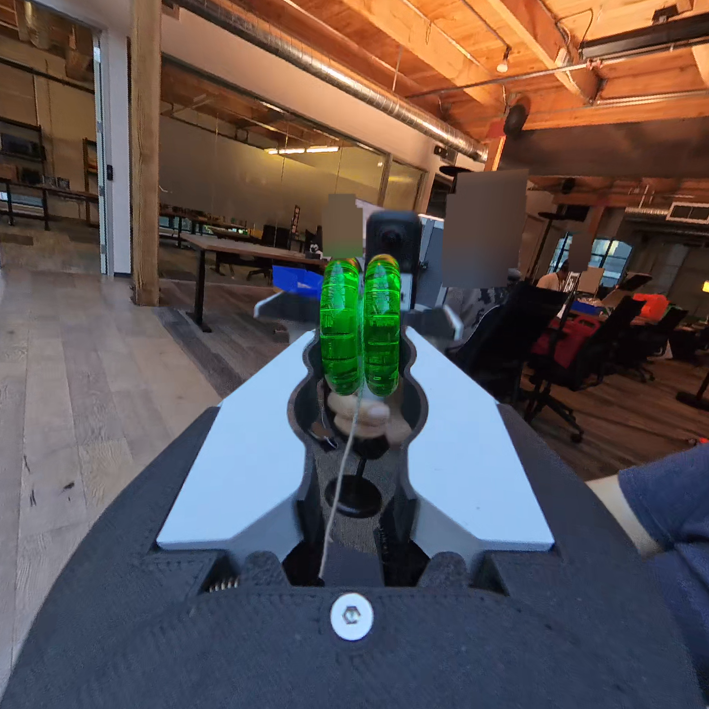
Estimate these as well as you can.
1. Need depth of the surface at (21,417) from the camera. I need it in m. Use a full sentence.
The surface at (21,417) lies at roughly 1.610 meters from the camera.
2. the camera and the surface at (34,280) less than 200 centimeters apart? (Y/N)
N
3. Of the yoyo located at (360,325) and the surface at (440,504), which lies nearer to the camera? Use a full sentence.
Out of the yoyo located at (360,325) and the surface at (440,504), closest to the camera is the surface at (440,504).
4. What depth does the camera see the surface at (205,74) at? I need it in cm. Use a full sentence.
From where the picture was taken, the surface at (205,74) is about 425.4 centimeters away.
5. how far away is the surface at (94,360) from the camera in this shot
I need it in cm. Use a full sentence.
Relative to the camera, the surface at (94,360) sits at a depth of 224.0 centimeters.
